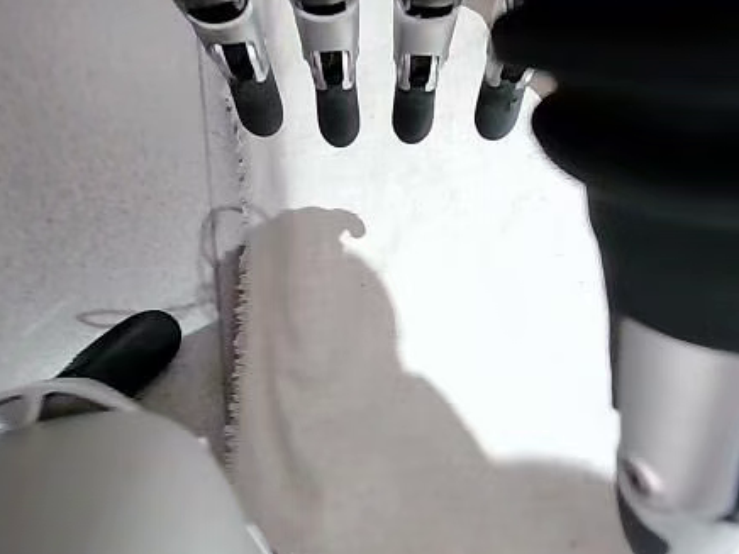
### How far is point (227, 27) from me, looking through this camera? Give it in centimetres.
11.9 cm or so.

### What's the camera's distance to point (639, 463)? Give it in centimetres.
Close to 8.5 cm.

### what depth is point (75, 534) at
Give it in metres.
I'd say 0.131 m.

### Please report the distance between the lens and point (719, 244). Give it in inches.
2.2 in or so.

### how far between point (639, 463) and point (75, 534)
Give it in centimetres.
About 12.9 cm, straight-line.

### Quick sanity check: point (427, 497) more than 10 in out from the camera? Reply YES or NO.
NO.

